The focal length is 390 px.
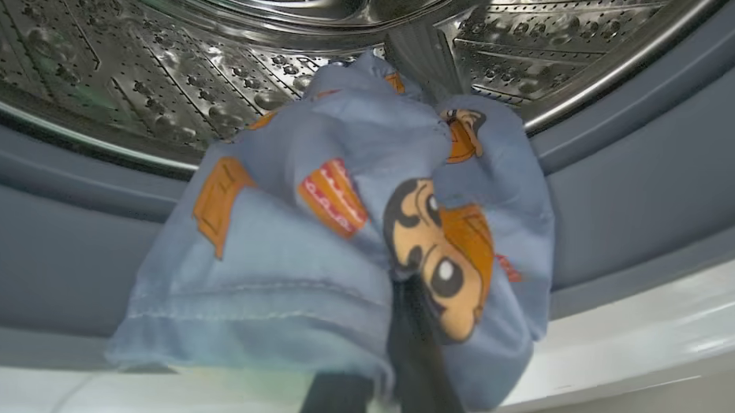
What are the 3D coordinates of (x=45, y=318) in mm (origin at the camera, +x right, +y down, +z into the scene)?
(-91, 32, 112)

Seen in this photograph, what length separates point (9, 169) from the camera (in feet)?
0.430

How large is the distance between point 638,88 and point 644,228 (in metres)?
0.056

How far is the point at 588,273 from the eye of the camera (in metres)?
0.130

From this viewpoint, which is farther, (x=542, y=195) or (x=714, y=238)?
(x=542, y=195)

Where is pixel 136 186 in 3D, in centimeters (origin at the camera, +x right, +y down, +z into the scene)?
(-9.3, -0.8, 16.2)

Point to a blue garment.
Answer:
(332, 256)

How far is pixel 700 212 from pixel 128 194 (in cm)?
20.2

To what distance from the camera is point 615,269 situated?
4.89 inches

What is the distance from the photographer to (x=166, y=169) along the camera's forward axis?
18.1cm

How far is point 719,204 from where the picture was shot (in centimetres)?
10.7

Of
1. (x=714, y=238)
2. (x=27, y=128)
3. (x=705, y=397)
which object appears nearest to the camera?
(x=714, y=238)

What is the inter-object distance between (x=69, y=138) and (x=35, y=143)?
14mm

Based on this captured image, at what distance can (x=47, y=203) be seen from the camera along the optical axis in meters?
0.134

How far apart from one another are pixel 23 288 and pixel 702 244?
199 mm

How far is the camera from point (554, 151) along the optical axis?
0.520ft

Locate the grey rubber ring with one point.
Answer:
(680,138)

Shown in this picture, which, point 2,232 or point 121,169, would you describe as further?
point 121,169

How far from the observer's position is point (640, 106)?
0.138 m
